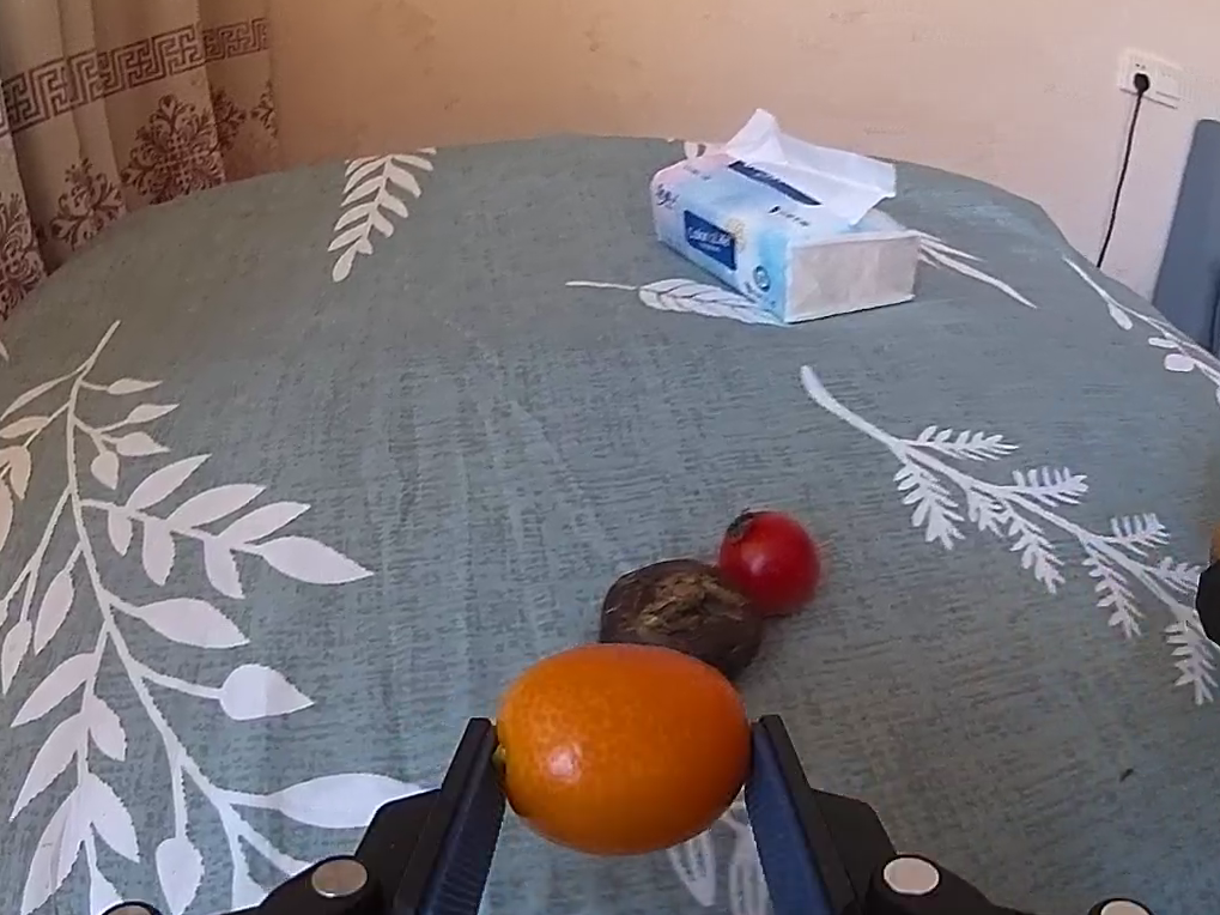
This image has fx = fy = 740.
If the small red fruit @ (x=768, y=555) were picked up and set down right beside the orange @ (x=621, y=744), would it have moved mostly away from the camera or toward the camera? Answer in JSON.
Answer:
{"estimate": "toward the camera"}
Scanning this photo from bottom to top, which of the small red fruit @ (x=768, y=555) or the orange @ (x=621, y=744) do you reach last? Answer in JSON.
Answer:
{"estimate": "the small red fruit"}
Suppose a radar at the camera lens pinged once. Would the echo off the small red fruit @ (x=768, y=555) arrive after the echo off the orange @ (x=621, y=744)? Answer in JSON.
Answer:
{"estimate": "yes"}
